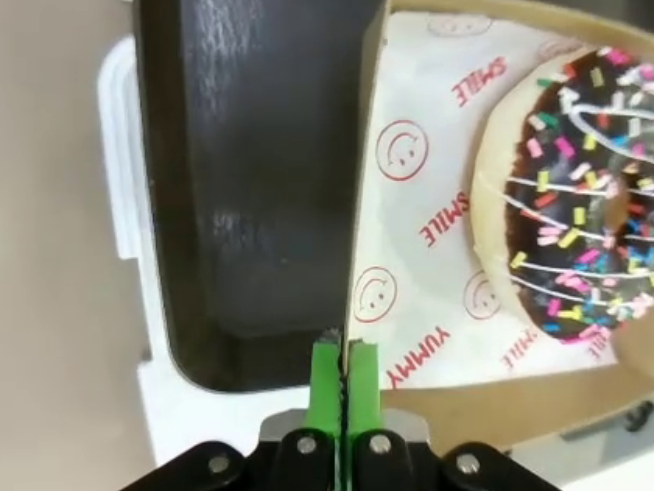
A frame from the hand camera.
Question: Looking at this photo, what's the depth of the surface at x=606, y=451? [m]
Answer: The camera is 0.718 metres from the surface at x=606, y=451.

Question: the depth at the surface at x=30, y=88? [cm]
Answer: I'd estimate 41.6 centimetres.

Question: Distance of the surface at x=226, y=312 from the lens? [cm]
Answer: Somewhere near 29.5 centimetres.

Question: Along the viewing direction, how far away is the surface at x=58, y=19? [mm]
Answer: Close to 404 millimetres.

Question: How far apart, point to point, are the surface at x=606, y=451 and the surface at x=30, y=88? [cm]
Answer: ~84.2 centimetres

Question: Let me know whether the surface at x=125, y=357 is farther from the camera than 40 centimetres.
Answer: yes

